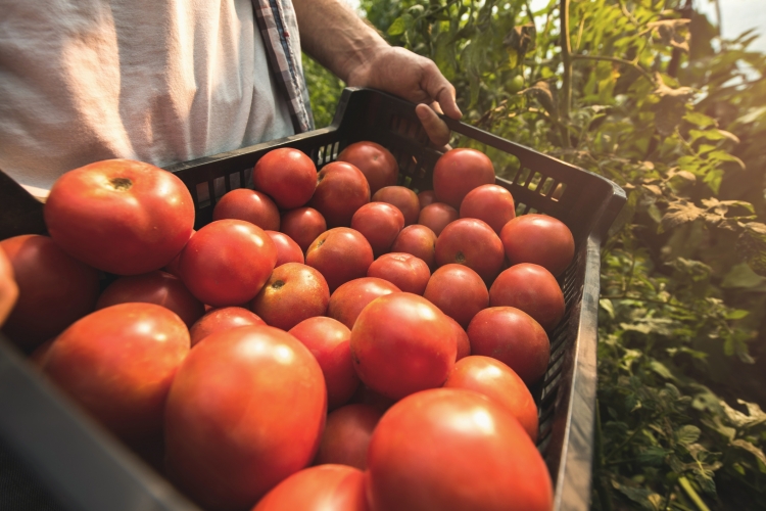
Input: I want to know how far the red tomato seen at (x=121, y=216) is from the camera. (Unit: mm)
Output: around 278 mm
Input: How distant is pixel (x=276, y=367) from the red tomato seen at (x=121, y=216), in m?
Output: around 0.132 m
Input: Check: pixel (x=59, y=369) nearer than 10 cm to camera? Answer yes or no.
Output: no
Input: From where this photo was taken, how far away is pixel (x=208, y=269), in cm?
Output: around 31.2 cm
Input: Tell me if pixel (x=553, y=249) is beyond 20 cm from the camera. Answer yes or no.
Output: yes
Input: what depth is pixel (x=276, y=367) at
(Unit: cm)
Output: around 22.7 cm
